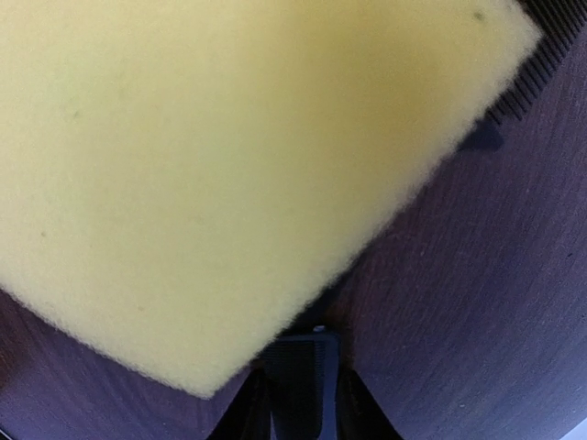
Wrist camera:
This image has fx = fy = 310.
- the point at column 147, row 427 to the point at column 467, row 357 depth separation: 24 mm
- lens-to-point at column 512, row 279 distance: 76 mm
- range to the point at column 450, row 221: 66 mm
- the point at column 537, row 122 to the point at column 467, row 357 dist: 82 mm
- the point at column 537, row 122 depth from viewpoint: 55 mm
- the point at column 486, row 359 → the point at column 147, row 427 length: 156 mm
